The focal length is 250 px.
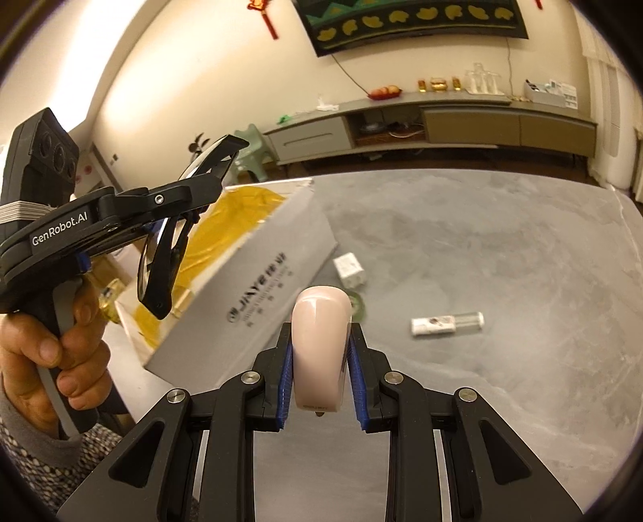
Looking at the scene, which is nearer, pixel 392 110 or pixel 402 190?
pixel 402 190

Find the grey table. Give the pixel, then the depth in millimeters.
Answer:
[502, 249], 273 millimeters

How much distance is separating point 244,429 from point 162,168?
389.1cm

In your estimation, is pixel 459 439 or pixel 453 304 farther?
pixel 453 304

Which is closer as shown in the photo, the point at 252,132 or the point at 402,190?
the point at 402,190

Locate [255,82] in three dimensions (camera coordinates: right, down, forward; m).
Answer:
(-0.522, -1.517, 1.587)

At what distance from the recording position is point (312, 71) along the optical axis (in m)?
1.394

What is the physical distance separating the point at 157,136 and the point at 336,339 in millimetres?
3588

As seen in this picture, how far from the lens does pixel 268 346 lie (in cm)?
30.4

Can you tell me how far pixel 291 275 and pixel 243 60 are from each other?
6.946 ft

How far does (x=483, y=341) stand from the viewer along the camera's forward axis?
0.685 feet

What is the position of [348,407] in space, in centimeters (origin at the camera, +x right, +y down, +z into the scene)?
(3.0, 14.1, 21.8)

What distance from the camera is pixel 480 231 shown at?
30.9cm

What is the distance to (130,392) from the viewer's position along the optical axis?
315 mm

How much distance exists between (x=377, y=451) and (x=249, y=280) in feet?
0.721

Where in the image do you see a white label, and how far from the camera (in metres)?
(446,323), 0.232 metres

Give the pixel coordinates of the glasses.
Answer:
[160, 257]

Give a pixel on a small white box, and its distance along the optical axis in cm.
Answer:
(348,268), 32.2 cm

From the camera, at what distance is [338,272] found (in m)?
0.327

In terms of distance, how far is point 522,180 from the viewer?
34.8 centimetres

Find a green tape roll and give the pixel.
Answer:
(356, 305)

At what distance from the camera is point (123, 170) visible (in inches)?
131.32
